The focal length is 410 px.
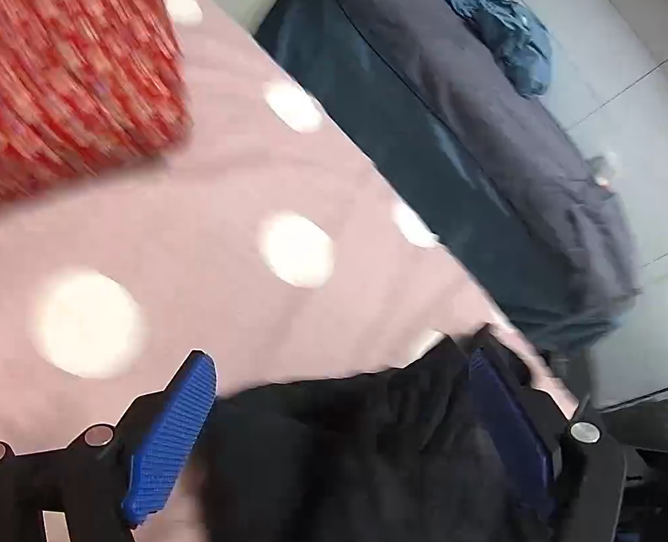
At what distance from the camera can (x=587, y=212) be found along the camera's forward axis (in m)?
0.822

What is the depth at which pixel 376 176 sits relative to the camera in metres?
0.487

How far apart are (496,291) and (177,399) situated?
3.208 feet

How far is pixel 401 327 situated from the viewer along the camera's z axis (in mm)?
406

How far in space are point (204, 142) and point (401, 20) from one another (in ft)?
2.806

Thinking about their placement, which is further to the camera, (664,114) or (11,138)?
(664,114)

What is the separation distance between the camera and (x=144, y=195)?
0.288 m

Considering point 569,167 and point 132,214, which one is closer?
point 132,214

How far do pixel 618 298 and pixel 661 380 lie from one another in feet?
2.864

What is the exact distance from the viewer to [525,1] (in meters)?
1.281

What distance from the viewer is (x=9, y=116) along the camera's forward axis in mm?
171

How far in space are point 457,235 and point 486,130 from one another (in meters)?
0.267

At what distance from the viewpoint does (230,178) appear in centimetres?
34.7

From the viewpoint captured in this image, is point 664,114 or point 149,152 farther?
point 664,114

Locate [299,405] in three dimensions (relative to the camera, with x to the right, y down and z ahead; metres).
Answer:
(-0.024, 0.090, 0.263)

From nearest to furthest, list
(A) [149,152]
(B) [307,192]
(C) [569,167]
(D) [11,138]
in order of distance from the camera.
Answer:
(D) [11,138] < (A) [149,152] < (B) [307,192] < (C) [569,167]

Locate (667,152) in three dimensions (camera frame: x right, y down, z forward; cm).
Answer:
(121.5, -40.5, 106.8)

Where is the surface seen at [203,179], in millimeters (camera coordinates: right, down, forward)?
(-112, -77, 329)

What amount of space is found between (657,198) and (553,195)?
790 millimetres

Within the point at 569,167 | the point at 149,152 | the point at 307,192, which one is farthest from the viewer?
the point at 569,167

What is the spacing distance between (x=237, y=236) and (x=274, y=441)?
0.562 feet

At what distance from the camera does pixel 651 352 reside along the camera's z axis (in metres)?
1.255

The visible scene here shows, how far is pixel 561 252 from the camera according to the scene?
0.800m
